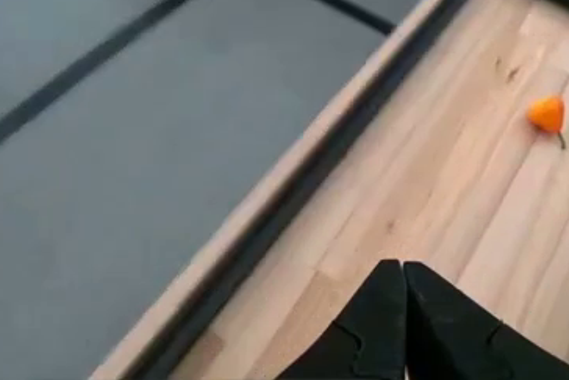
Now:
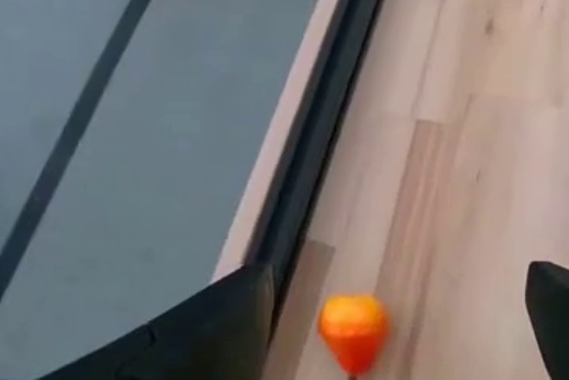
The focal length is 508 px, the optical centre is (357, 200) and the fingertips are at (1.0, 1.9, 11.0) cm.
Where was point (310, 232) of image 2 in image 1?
[212, 327]
